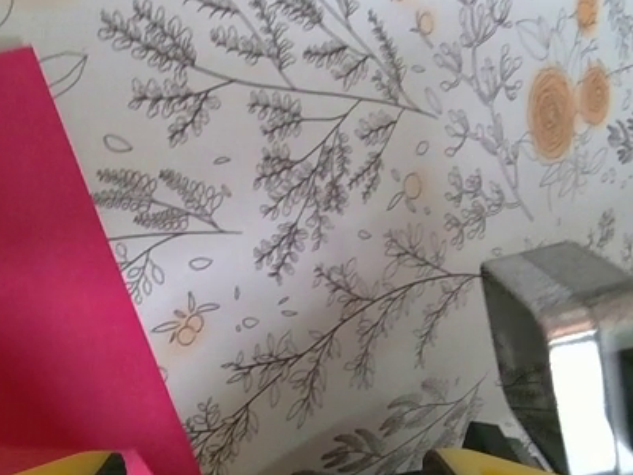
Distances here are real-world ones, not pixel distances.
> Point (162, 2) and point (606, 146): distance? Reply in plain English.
About 24 cm, straight-line.
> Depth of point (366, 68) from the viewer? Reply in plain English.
Close to 19 cm.
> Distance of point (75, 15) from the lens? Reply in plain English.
The camera is 13 cm from point (75, 15).
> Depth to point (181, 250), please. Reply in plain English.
The camera is 15 cm from point (181, 250).
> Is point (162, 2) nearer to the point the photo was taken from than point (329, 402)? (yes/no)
yes
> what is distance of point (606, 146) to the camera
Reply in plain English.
Its depth is about 31 cm.
